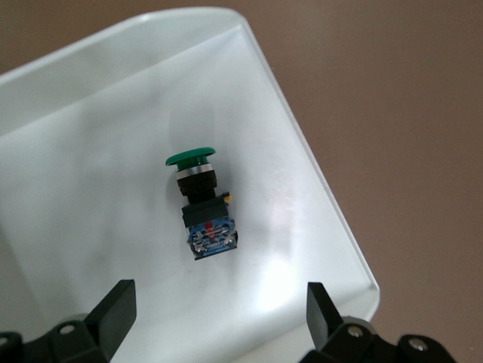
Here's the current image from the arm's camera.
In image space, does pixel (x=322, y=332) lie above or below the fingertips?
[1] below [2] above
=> [1] below
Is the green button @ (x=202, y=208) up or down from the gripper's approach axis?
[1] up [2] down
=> [1] up
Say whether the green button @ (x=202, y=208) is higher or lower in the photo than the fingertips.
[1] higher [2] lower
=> [1] higher
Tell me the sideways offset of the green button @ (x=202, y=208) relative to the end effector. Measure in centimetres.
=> 1.8 cm to the left
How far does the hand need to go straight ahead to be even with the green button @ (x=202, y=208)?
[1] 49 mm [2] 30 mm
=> [1] 49 mm
